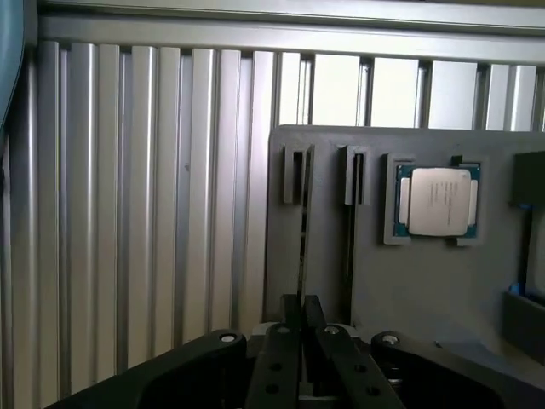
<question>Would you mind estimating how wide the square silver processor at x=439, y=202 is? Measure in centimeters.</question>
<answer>Around 3.9 cm</answer>
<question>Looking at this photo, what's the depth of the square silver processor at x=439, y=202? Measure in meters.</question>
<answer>Around 0.208 m</answer>
